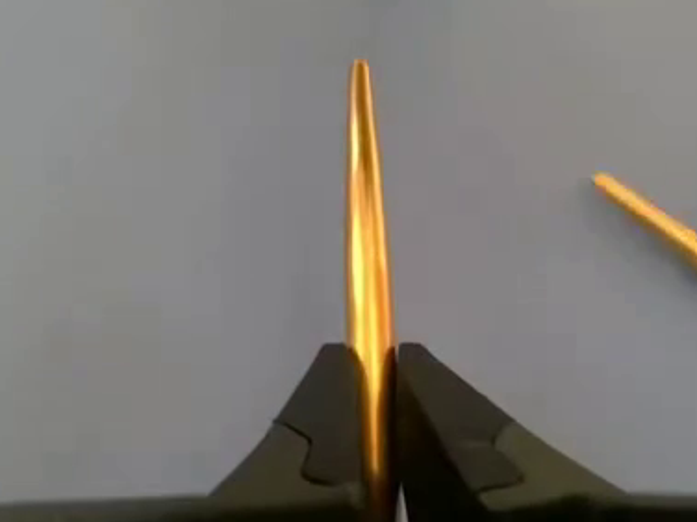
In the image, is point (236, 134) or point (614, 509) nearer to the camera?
point (614, 509)

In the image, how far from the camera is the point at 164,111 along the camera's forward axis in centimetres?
18.5

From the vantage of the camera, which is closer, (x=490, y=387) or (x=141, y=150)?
(x=490, y=387)

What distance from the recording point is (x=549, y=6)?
0.770ft

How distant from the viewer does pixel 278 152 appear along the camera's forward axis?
182mm

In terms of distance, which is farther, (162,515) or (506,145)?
(506,145)

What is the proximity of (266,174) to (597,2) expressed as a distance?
0.505 ft

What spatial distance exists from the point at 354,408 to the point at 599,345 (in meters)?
0.105

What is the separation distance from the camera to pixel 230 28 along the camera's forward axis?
0.208 m

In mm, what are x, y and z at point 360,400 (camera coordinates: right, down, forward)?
(2, 19, 83)

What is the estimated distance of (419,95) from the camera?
20.2cm

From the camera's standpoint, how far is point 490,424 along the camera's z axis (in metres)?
0.075

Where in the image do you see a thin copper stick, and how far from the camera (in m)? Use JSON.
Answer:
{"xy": [360, 226], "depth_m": 0.171}

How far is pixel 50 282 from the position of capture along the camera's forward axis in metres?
0.150

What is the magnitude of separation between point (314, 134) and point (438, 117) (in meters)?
0.041

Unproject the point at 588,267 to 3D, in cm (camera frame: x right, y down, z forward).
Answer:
(6.7, 0.2, 17.4)

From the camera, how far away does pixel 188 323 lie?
0.149 meters

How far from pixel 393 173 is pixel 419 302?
0.044m
